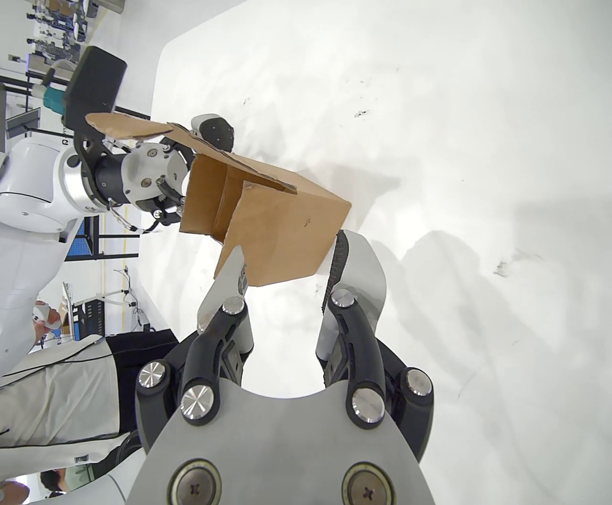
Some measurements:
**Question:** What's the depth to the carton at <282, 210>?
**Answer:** 15.0 cm

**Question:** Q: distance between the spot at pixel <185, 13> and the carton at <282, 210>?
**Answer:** 245.3 cm

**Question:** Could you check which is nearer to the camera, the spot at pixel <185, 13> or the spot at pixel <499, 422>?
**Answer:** the spot at pixel <499, 422>

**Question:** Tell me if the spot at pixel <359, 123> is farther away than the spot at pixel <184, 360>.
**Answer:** yes

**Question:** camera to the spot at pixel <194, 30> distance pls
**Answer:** 39.5 cm

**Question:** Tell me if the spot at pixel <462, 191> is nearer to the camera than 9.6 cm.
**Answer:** no

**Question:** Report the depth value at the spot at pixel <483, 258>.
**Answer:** 14.2 cm

